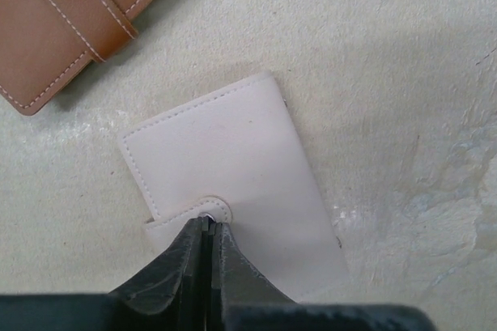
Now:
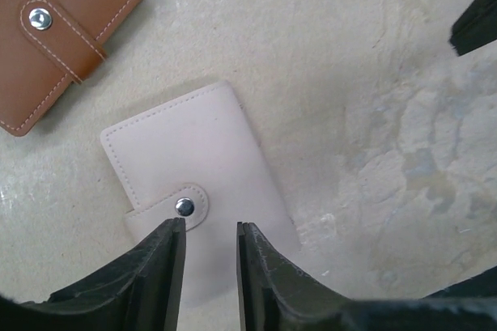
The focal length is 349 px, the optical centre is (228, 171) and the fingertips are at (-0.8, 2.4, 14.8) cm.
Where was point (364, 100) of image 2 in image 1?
[447, 131]
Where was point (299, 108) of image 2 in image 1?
[361, 128]
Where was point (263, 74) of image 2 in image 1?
[324, 79]
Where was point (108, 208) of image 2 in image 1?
[118, 204]
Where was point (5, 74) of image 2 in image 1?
[18, 42]
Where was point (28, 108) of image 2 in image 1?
[40, 85]
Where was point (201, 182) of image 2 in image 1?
[227, 197]
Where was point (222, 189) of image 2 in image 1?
[249, 209]
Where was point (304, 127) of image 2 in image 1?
[362, 152]
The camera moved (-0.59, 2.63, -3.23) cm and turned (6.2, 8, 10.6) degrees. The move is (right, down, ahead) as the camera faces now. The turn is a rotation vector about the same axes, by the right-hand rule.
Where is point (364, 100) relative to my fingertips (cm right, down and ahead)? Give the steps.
Match in image 1: (447, 131)
Lens distortion: small
Corrected for the turn = (447, 131) rotated by (-6.2, -8, -10.6) degrees = (376, 138)
Disparity in y = 138 - 100 = 38 px
Pixels from centre = 138 - 171 = -33 px
Depth = (focal length · move down - pixels from centre · move ahead) / disparity = (349 · 2.63 - (-33) · (-3.23)) / 38 = (917.87 - 106.59) / 38 = 811.28 / 38 = 21.3 cm
Right of the camera = (x - centre x) · depth / focal length = (364 - 228) · 21.3 / 349 = 8.3 cm
Down from the camera = (y - centre y) · depth / focal length = (100 - 171) · 21.3 / 349 = -4.3 cm
Offset = (right, down, depth) - fingertips = (8.3, -4.3, 21.3) - (-0.8, 2.4, 14.8) = (9.1, -6.7, 6.5) cm
Between the fingers? no
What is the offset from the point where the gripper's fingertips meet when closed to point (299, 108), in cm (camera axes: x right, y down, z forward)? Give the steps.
Match in image 1: (361, 128)
Lens distortion: small
Corrected for the turn = (361, 128) rotated by (-6.2, -8, -10.6) degrees = (301, 149)
Disparity in y = 149 - 108 = 41 px
Pixels from centre = 149 - 171 = -22 px
Depth = (focal length · move down - pixels from centre · move ahead) / disparity = (349 · 2.63 - (-22) · (-3.23)) / 41 = (917.87 - 71.06) / 41 = 846.81 / 41 = 20.7 cm
Right of the camera = (x - centre x) · depth / focal length = (299 - 228) · 20.7 / 349 = 4.2 cm
Down from the camera = (y - centre y) · depth / focal length = (108 - 171) · 20.7 / 349 = -3.7 cm
Offset = (right, down, depth) - fingertips = (4.2, -3.7, 20.7) - (-0.8, 2.4, 14.8) = (5.0, -6.1, 5.9) cm
Between the fingers? no
